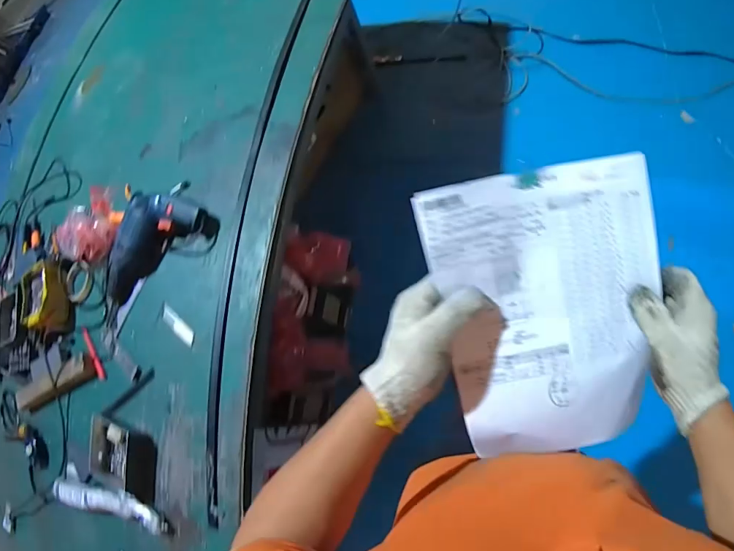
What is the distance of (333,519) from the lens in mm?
363

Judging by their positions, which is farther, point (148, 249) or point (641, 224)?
point (148, 249)

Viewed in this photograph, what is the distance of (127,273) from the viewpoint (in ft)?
2.534

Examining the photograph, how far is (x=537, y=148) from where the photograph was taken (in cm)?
140.0

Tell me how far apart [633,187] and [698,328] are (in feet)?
0.463

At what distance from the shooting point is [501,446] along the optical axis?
442 mm

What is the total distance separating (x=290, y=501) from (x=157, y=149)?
800mm

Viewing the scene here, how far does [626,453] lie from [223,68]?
1.478m

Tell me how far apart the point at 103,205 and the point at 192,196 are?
188 mm

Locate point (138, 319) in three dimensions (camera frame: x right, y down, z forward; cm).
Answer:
(-43.5, 7.9, 76.2)

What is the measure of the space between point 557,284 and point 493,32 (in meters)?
1.539

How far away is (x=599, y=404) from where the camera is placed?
387 millimetres

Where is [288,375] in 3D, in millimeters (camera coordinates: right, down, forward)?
(-198, 240, 1079)

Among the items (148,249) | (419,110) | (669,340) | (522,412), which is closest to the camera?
(669,340)

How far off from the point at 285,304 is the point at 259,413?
259 millimetres

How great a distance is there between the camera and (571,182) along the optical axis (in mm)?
363

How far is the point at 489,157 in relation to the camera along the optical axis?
1476 mm

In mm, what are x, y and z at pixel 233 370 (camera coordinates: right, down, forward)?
(-217, 147, 682)

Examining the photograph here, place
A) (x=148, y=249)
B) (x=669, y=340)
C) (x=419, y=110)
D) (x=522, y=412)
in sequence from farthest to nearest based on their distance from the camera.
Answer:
(x=419, y=110) > (x=148, y=249) > (x=522, y=412) > (x=669, y=340)

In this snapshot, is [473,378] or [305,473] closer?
[305,473]

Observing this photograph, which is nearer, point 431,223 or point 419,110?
point 431,223

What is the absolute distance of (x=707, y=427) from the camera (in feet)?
0.977

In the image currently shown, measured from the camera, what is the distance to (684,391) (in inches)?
12.28
